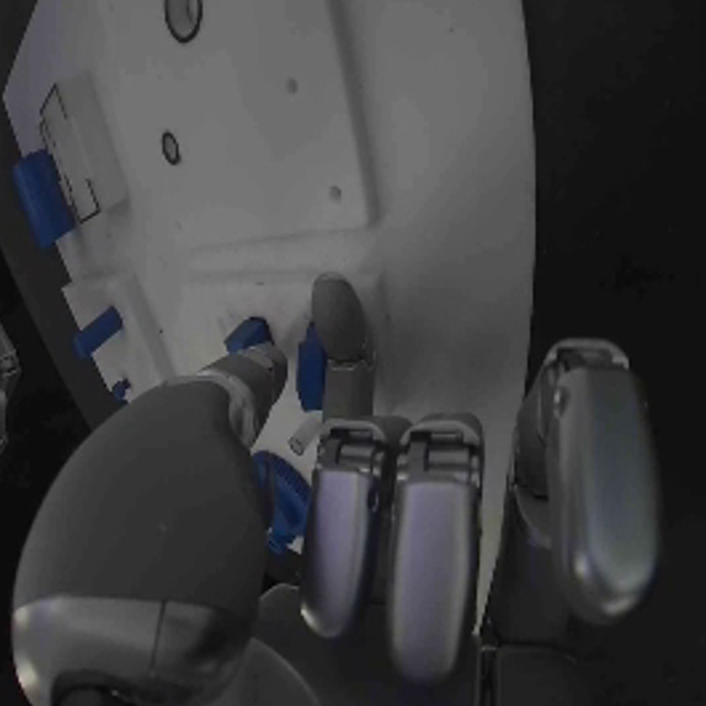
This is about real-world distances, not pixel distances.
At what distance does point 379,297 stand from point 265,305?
0.174ft

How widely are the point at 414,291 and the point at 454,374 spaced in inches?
1.19

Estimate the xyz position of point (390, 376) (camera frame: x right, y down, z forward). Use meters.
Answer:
(0.015, 0.008, 0.150)

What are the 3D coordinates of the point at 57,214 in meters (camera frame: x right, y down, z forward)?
(-0.219, -0.090, 0.205)

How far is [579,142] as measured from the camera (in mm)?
87

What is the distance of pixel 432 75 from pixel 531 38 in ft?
0.098

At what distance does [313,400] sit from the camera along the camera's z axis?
0.139 meters

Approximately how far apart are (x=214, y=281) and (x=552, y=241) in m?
0.146

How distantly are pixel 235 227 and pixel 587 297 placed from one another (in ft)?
0.436

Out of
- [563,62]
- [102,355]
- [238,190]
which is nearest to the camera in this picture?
[563,62]

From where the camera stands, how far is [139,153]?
150mm

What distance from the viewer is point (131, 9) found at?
108 millimetres

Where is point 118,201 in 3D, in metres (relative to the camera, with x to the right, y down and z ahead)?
(-0.132, -0.074, 0.172)

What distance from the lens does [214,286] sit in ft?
0.542

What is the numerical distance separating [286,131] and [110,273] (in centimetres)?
20.0

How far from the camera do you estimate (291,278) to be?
144 millimetres

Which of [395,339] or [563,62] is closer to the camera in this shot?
[563,62]

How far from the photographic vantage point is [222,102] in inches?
4.54

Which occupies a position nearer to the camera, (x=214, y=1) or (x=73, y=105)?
(x=214, y=1)

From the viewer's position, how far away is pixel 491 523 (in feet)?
0.527

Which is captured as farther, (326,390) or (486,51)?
(326,390)

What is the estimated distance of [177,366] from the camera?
0.238 meters

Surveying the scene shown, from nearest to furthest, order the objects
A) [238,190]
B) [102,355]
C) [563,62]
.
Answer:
[563,62]
[238,190]
[102,355]
